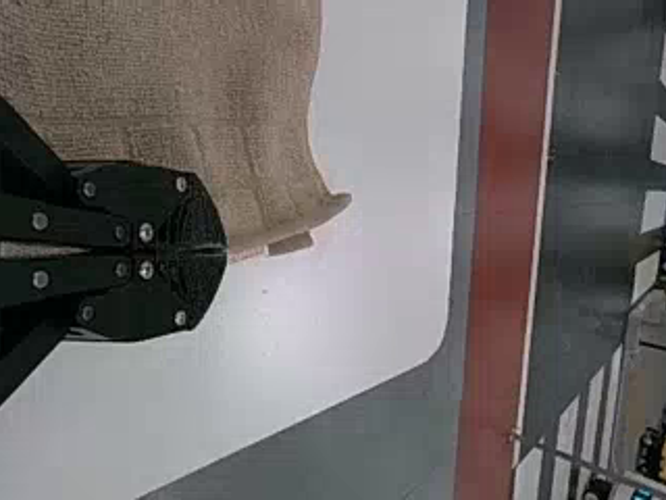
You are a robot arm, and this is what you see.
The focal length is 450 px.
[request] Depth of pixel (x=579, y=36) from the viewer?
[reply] about 2878 mm
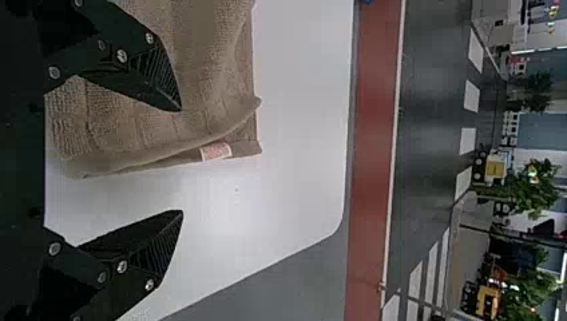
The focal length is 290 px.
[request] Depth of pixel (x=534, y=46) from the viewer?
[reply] about 11008 mm
